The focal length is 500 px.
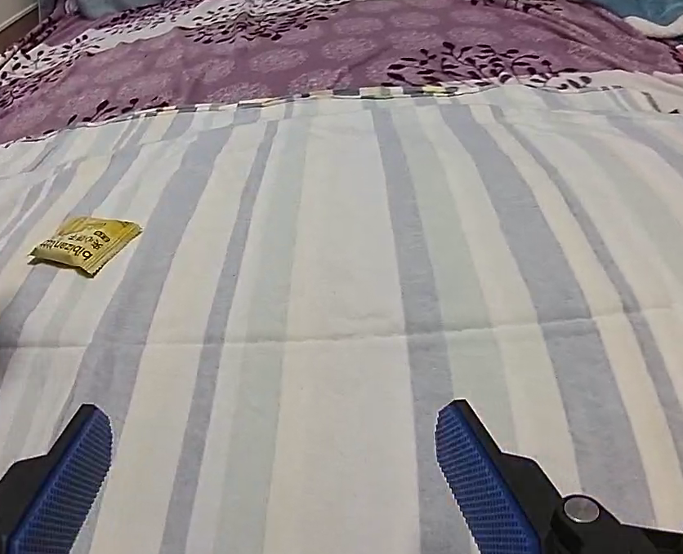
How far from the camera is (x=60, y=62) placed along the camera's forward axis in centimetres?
94.2

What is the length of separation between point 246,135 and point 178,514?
0.34 meters

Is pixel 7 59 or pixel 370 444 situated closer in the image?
pixel 370 444

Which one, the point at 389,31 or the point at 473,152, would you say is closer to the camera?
the point at 473,152

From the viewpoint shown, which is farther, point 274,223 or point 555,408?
point 274,223

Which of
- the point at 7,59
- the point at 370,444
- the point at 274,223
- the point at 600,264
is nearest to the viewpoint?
the point at 370,444

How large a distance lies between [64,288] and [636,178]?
1.301ft

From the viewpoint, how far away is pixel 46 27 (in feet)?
3.79

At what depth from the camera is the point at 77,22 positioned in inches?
47.93

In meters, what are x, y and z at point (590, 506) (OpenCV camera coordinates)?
(0.046, 0.040, 0.076)

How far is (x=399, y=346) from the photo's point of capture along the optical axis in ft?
0.74

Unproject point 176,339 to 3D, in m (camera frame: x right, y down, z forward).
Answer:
(-0.082, 0.031, 0.242)

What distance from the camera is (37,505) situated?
68 mm

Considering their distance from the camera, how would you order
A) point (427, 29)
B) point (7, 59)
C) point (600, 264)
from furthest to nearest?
point (7, 59) > point (427, 29) > point (600, 264)

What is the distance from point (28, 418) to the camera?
0.689 ft

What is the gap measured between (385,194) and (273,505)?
0.21 m

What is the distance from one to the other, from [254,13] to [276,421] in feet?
3.32

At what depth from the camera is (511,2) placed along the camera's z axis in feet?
2.93

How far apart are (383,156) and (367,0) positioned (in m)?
0.80

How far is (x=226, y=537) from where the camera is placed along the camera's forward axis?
0.546 ft

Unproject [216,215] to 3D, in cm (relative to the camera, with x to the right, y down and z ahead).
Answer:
(-8.2, -4.0, 32.2)

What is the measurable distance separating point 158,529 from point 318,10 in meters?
1.03

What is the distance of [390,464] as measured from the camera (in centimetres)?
18.4
